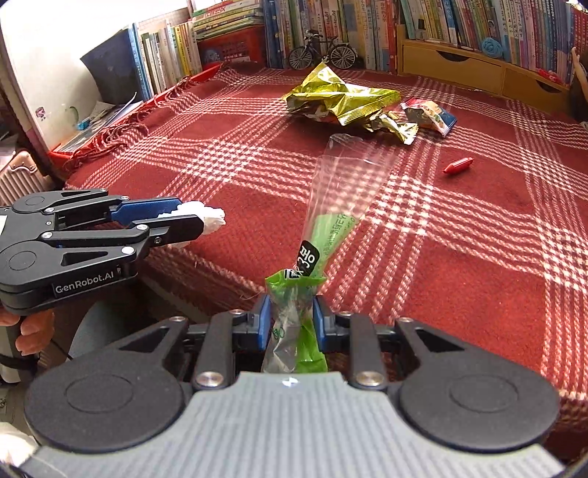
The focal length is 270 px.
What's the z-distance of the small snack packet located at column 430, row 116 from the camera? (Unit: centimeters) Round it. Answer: About 29 centimeters
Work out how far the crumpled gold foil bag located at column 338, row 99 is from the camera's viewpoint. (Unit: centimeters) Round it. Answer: About 30 centimeters
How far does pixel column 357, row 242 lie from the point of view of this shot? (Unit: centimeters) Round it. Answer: About 21 centimeters
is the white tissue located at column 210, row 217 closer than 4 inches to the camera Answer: No
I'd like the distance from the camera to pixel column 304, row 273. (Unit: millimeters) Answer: About 133 millimeters
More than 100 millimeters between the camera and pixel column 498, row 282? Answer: Yes
